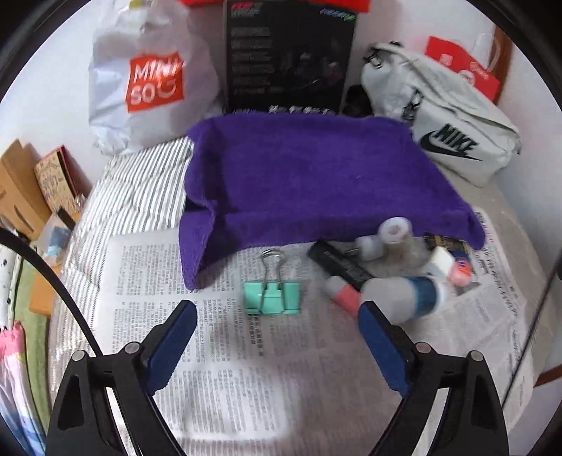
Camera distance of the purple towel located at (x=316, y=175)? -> 248 millimeters
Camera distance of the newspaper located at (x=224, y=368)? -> 135 millimeters
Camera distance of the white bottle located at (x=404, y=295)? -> 126 millimeters
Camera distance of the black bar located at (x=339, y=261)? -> 178 millimeters
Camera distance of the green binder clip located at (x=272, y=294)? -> 160 millimeters
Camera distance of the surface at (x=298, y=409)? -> 119 millimeters
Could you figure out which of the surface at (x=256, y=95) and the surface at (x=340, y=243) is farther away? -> the surface at (x=256, y=95)
